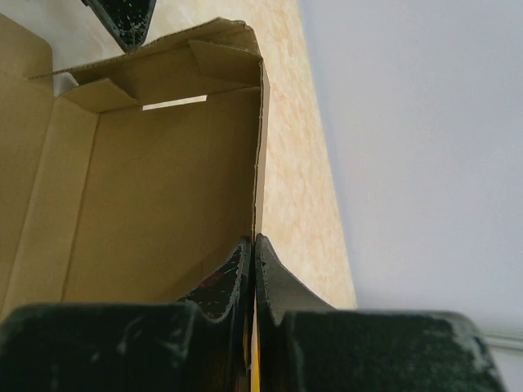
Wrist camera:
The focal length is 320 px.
Query: I need to line up with the cardboard at (x=127, y=200). How far sideways? A rough figure will do.
Result: left: 8 cm
Query: Could you estimate how far the cardboard at (x=127, y=200) is from the camera? A rough figure will do.
Result: approximately 20 cm
